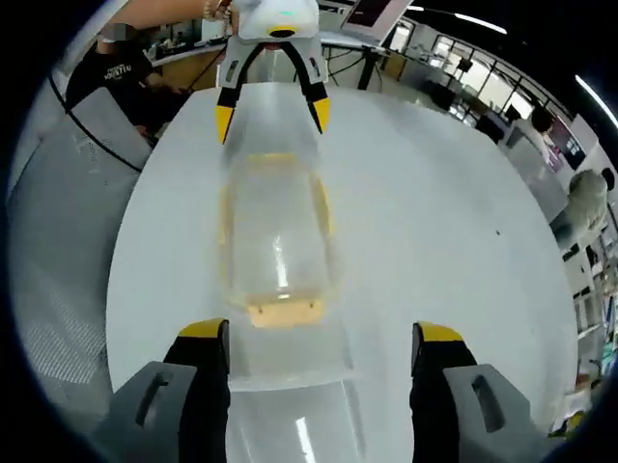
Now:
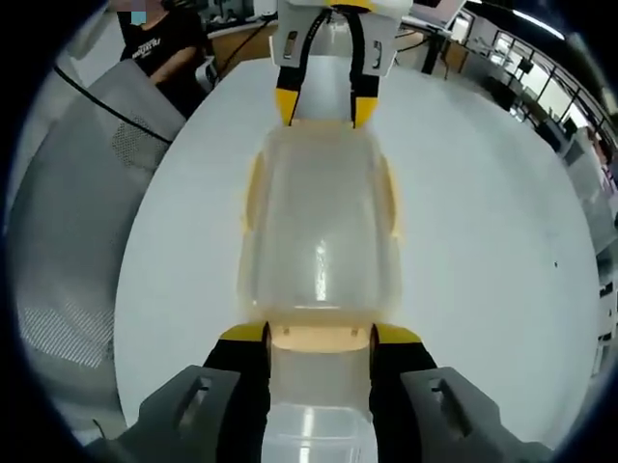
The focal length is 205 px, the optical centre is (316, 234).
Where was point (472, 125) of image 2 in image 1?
[405, 130]
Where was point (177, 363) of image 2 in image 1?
hidden
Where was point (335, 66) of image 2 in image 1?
[278, 91]
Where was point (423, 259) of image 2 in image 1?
[366, 242]
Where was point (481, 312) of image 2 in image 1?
[428, 277]
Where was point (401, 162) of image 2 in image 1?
[339, 170]
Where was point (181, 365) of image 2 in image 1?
hidden
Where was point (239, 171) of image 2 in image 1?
[208, 190]
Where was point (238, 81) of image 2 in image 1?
[194, 110]
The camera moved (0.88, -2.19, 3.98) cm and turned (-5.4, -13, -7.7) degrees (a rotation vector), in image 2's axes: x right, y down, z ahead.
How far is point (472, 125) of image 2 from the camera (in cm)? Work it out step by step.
Same point in image 1: (405, 130)
Lens distortion: too large to triangulate
Depth by eye ≈ 25.2 cm
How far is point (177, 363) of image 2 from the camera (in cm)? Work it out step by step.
Same point in image 1: hidden, so can't triangulate
Depth by eye ≈ 11.3 cm
